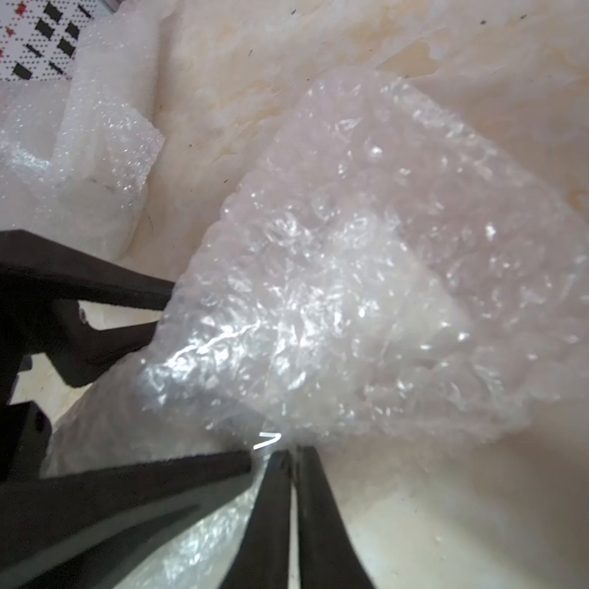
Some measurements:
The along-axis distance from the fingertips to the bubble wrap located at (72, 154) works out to 25.1 centimetres.
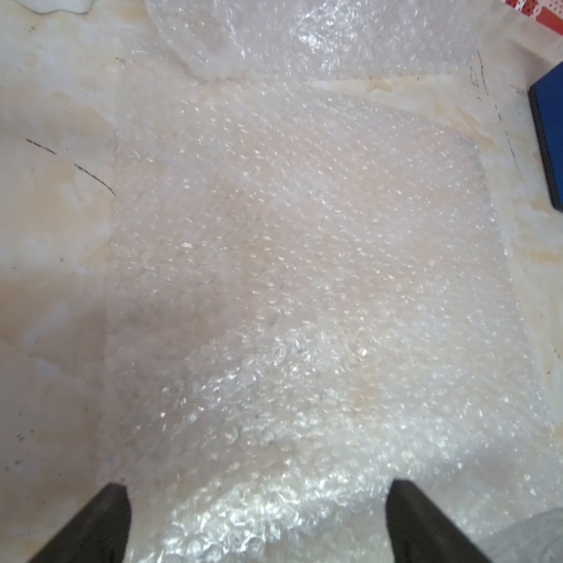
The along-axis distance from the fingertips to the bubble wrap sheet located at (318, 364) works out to 9.8 centimetres.
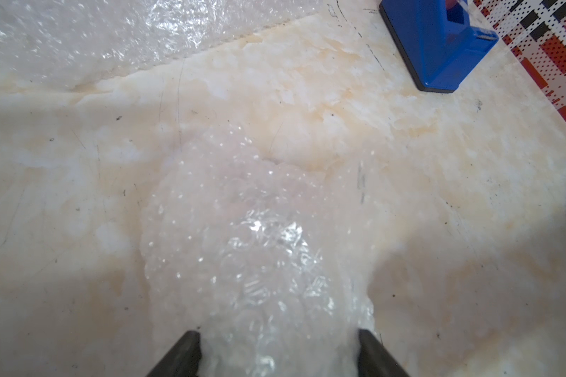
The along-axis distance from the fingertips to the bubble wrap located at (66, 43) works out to 9.3 centimetres.
